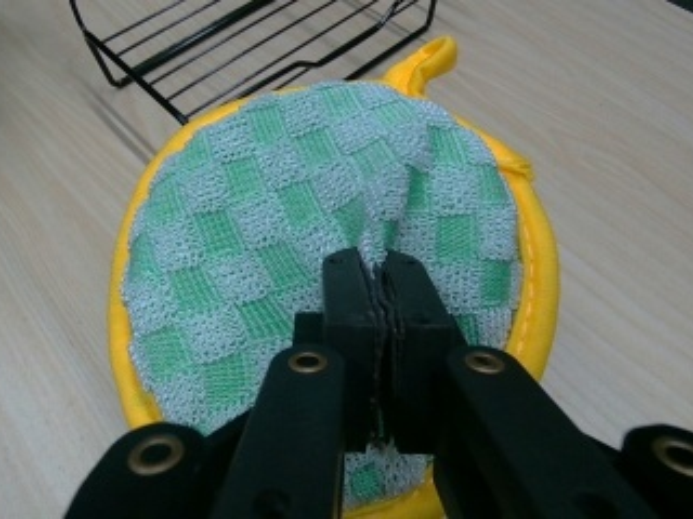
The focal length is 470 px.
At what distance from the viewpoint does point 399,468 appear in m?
0.100

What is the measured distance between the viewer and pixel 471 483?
0.067m

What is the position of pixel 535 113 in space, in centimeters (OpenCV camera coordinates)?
(11.9, -9.2, 30.1)

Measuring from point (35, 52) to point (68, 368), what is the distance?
0.805ft

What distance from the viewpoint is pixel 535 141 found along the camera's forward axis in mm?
290

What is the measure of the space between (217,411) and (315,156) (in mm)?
79

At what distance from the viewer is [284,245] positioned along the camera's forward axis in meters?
0.132

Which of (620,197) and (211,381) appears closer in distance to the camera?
(211,381)

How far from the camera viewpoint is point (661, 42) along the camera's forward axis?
335mm

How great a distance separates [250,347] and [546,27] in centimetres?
33.7

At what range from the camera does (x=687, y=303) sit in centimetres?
24.0

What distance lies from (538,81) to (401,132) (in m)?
0.218

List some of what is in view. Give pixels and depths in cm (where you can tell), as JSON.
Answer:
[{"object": "round pot holder", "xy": [280, 204], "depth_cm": 13.9}, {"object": "black wire rack", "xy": [226, 42]}]

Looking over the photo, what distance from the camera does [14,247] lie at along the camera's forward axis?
0.250 m

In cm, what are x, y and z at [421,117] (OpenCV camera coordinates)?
(2.4, -4.5, 15.1)

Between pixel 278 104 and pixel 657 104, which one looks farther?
pixel 657 104

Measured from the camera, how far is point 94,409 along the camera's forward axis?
21.0 centimetres

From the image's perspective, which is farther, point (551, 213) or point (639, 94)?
point (639, 94)
